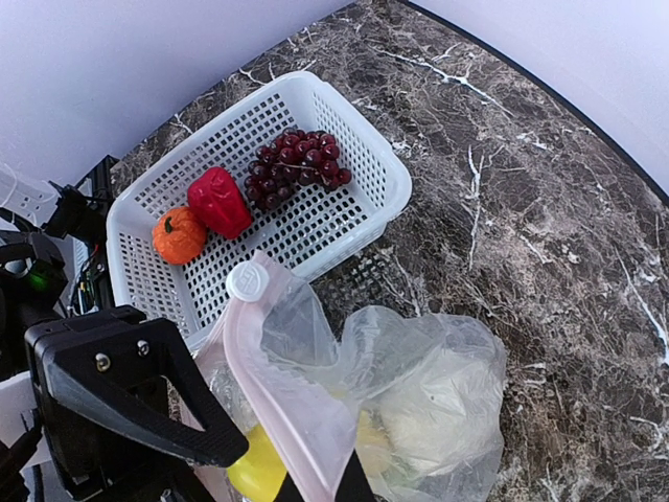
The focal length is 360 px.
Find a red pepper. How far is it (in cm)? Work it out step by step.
Pixel: (214, 198)
Endpoints: (202, 220), (239, 189)
Apparent span = sqrt((239 - 202)^2 + (220 - 189)^2) = 48 px
True span ≈ 6.3 cm
Distance from the camera = focal length * true span / apparent span = 360 * 6.3 / 48 = 47.2 cm
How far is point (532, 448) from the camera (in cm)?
28.3
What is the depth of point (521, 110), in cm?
42.7
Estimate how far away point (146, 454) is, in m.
0.15
